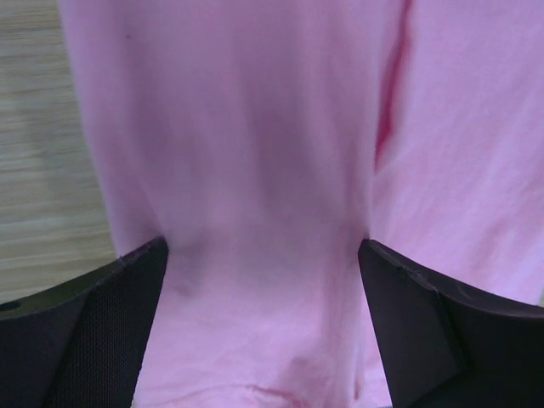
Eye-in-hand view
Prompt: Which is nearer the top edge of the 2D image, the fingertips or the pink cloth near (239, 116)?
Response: the pink cloth near (239, 116)

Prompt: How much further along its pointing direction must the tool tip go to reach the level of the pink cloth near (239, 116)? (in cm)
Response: 2.9 centimetres

